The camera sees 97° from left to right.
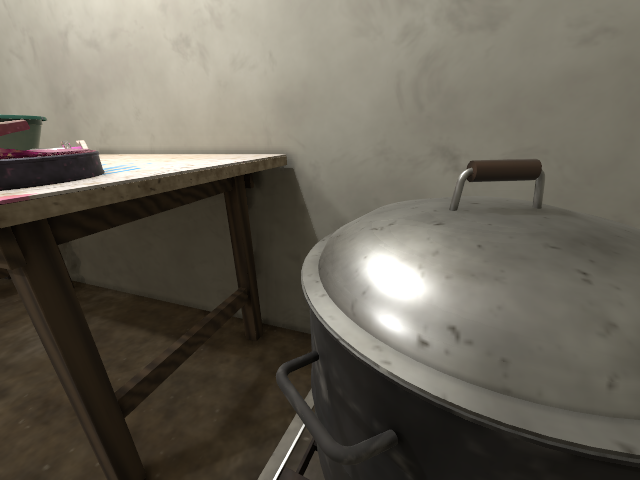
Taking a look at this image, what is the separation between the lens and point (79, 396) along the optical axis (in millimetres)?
577

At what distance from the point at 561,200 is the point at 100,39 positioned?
1.671 meters

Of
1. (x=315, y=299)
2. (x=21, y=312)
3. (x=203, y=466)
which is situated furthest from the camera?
(x=21, y=312)

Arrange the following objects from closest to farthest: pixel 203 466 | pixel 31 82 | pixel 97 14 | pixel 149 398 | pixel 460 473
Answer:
pixel 460 473
pixel 203 466
pixel 149 398
pixel 97 14
pixel 31 82

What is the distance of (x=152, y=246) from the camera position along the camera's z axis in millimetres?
1410

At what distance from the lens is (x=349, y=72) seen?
33.02 inches

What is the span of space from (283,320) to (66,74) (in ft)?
4.627

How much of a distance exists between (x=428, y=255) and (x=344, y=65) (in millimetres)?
796

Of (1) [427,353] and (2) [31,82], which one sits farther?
(2) [31,82]

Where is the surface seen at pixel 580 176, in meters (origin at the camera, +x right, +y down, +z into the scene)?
(0.675, -0.165, 0.738)

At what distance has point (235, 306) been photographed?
41.94 inches

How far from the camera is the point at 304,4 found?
0.818 metres

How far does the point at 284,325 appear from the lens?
4.223 feet

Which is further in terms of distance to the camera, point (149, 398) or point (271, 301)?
point (271, 301)

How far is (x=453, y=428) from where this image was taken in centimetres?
18.0

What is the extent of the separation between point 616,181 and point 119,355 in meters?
1.740

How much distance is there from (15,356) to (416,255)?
1695 millimetres

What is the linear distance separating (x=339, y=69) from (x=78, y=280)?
195.2cm

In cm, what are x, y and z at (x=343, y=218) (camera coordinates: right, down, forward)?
(8.3, -7.6, 100.7)

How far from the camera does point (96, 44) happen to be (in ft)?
3.643

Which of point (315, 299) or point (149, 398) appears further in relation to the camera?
point (149, 398)

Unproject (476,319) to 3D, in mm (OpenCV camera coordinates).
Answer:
(104, 53, 189)

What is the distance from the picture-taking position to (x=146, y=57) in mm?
1054
